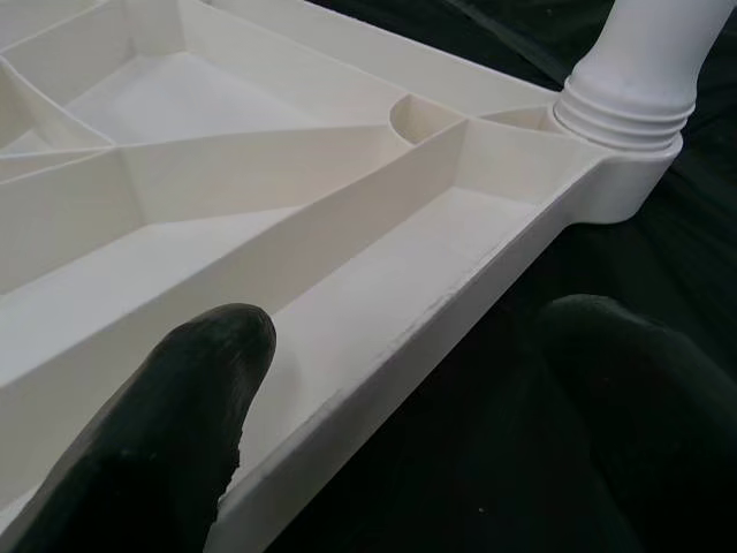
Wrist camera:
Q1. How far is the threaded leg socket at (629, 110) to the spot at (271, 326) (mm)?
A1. About 164 millimetres.

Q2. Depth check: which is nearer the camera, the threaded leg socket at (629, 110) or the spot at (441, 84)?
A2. The threaded leg socket at (629, 110) is the nearer one.

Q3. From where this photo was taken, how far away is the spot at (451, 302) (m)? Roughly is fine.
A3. The camera is 0.11 metres from the spot at (451, 302).

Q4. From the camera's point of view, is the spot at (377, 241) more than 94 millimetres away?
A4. yes

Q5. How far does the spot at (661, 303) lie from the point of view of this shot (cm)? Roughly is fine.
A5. Close to 17 centimetres.

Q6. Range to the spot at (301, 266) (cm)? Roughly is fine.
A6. Depth: 15 centimetres.

